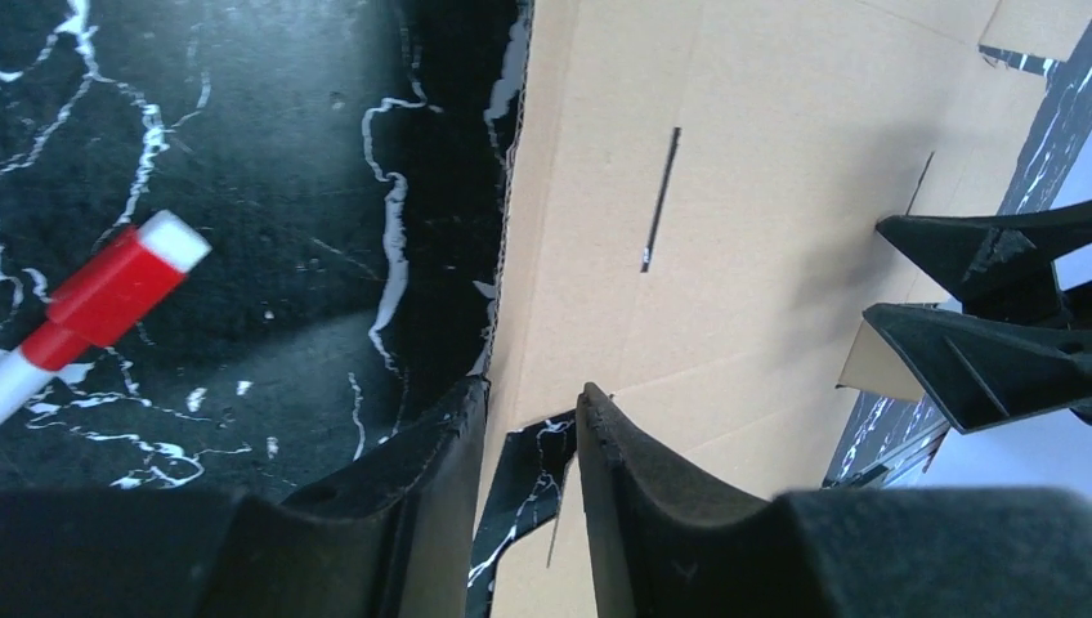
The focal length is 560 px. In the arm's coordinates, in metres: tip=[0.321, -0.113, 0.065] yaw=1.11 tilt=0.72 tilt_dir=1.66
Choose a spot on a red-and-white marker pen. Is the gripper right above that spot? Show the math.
Red-and-white marker pen: at (97, 303)
Where the gripper would land: (441, 309)
Gap right in the image ≈ -0.084 m
Gap up in the image ≈ 0.034 m
Image right, in the arm's axes = (cos(yaw), sin(yaw)) = (cos(1.11), sin(1.11)) = (0.445, 0.896)
Image up, in the arm's axes = (-sin(yaw), cos(yaw)) = (-0.896, 0.445)
Move = gap right × image right + gap up × image up = -0.084 × (0.445, 0.896) + 0.034 × (-0.896, 0.445) = (-0.068, -0.060) m
Target = tip + move = (0.321, -0.113) + (-0.068, -0.060) = (0.253, -0.173) m
Distance to move = √((-0.068)² + (-0.060)²) = 0.091 m
Lined up (within 0.02 m)? 0.091 ≥ 0.02, so no
